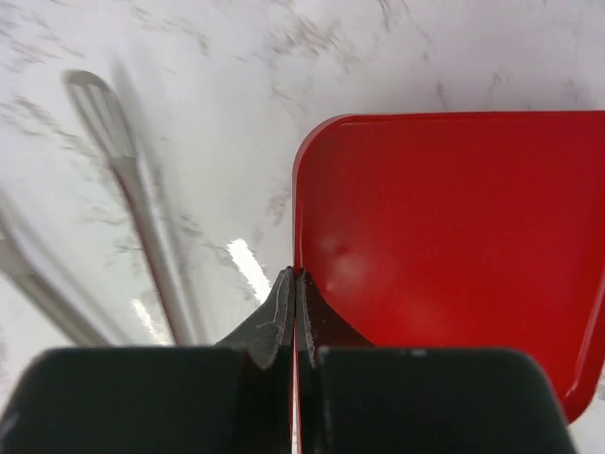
**Question:** If I'm looking through this camera, how far away is the lid near [444, 236]?
(1) 10.1 centimetres
(2) 14.5 centimetres
(3) 20.9 centimetres
(4) 30.0 centimetres
**Answer:** 3

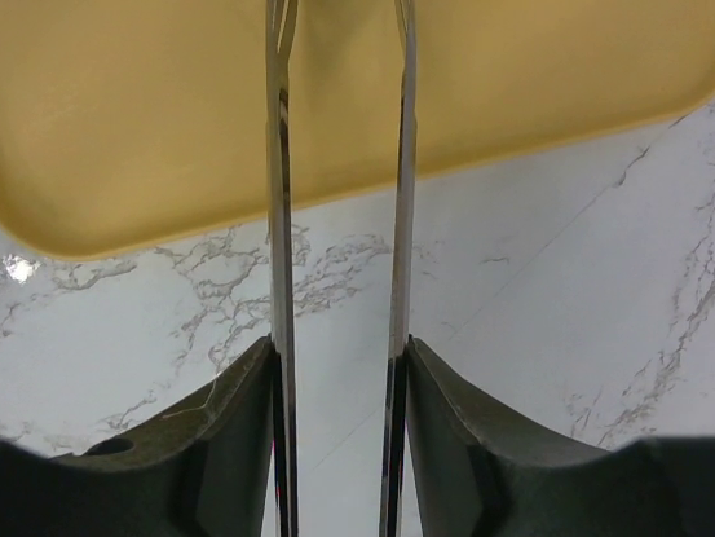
**Question:** If I'm looking through this camera, how far away is the yellow tray near [129, 98]?
(1) 19.3 centimetres
(2) 11.8 centimetres
(3) 7.3 centimetres
**Answer:** 1

